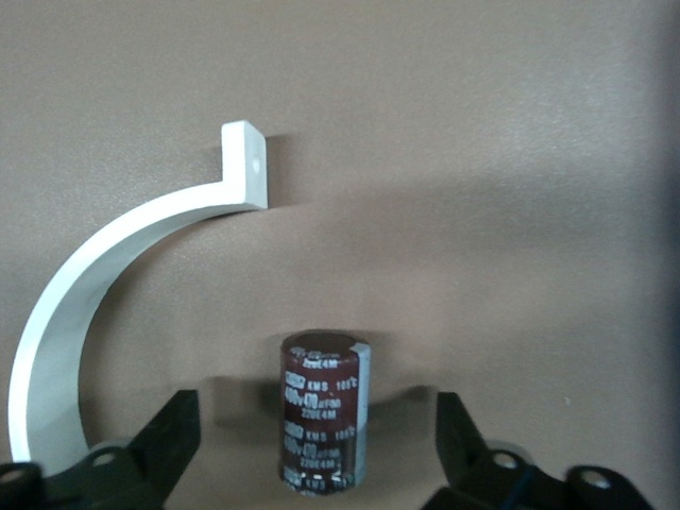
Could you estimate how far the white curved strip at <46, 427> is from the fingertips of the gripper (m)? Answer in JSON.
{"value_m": 0.097}

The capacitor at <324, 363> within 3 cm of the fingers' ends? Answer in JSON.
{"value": false}

